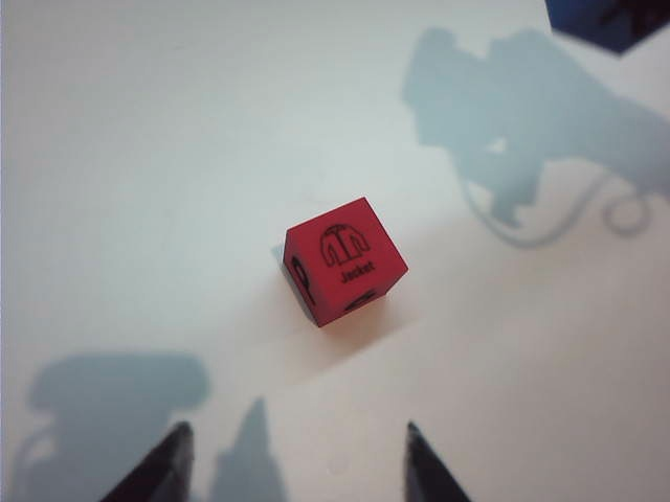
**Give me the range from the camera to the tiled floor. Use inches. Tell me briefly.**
I don't see the tiled floor anywhere in the frame.

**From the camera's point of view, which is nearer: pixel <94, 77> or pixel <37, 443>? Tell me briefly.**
Pixel <37, 443>, by the look of it.

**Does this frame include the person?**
no

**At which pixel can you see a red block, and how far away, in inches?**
<343, 261>, 10.3 inches

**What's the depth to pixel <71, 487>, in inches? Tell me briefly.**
9.7 inches or so.

